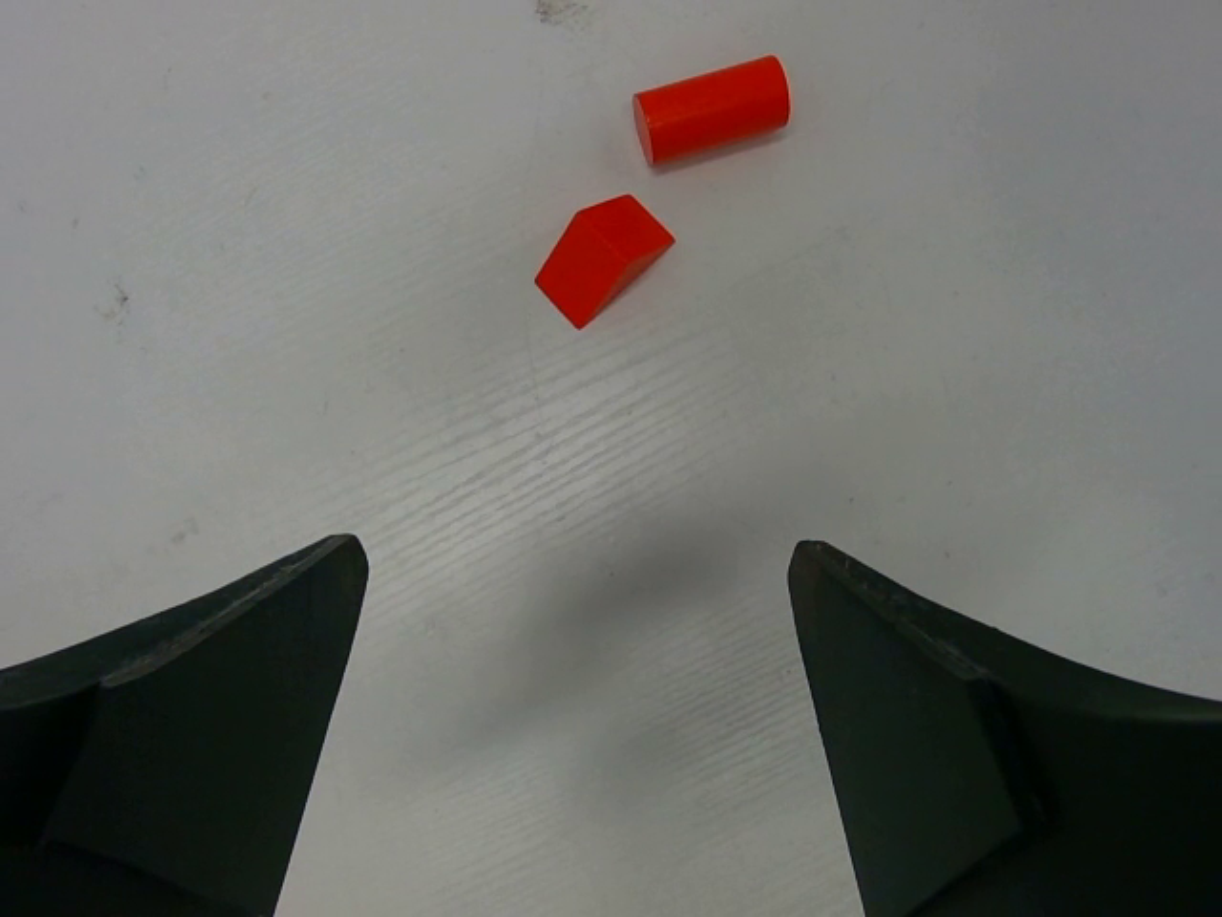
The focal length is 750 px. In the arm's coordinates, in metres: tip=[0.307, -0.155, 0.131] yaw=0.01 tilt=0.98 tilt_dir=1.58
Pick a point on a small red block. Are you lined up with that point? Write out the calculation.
Small red block: pixel (613, 239)
Where the gripper would land, going straight down: (587, 550)
Error right in the image ≈ 0.009 m
Error up in the image ≈ 0.102 m
Image right, in the arm's axes = (cos(yaw), sin(yaw)) = (cos(0.01), sin(0.01)) = (1.000, 0.010)
Image up, in the arm's axes = (-sin(yaw), cos(yaw)) = (-0.010, 1.000)
Move = error right * image right + error up * image up = 0.009 * (1.000, 0.010) + 0.102 * (-0.010, 1.000) = (0.008, 0.102) m
New position = tip + move = (0.307, -0.155) + (0.008, 0.102) = (0.315, -0.053) m
Length of the move = sqrt(0.008^2 + 0.102^2) = 0.102 m
Lined up (within 0.02 m)? 0.102 >= 0.02, so no
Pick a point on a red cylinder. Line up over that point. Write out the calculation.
Red cylinder: pixel (736, 104)
Where the gripper would land, going straight down: (587, 550)
Error right in the image ≈ 0.049 m
Error up in the image ≈ 0.150 m
Image right, in the arm's axes = (cos(yaw), sin(yaw)) = (cos(0.01), sin(0.01)) = (1.000, 0.010)
Image up, in the arm's axes = (-sin(yaw), cos(yaw)) = (-0.010, 1.000)
Move = error right * image right + error up * image up = 0.049 * (1.000, 0.010) + 0.150 * (-0.010, 1.000) = (0.048, 0.150) m
New position = tip + move = (0.307, -0.155) + (0.048, 0.150) = (0.355, -0.005) m
Length of the move = sqrt(0.048^2 + 0.150^2) = 0.157 m
Lined up to begin with (within 0.02 m)? 0.157 >= 0.02, so no
